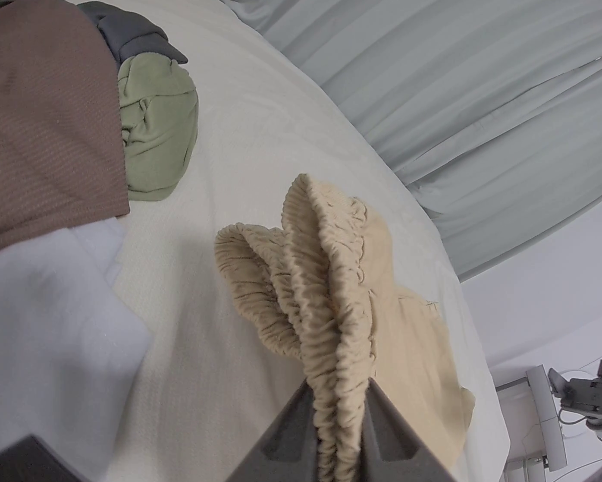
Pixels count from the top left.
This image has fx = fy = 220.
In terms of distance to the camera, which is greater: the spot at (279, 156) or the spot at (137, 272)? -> The spot at (279, 156).
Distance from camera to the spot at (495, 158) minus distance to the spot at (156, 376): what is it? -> ~900 mm.
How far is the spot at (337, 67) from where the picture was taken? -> ~869 mm.
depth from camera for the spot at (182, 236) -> ~153 mm.
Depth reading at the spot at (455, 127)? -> ~969 mm.
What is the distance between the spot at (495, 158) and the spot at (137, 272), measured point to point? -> ~1600 mm.
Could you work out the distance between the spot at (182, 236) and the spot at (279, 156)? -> ~192 mm.
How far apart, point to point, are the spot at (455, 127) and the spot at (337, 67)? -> ~690 mm.
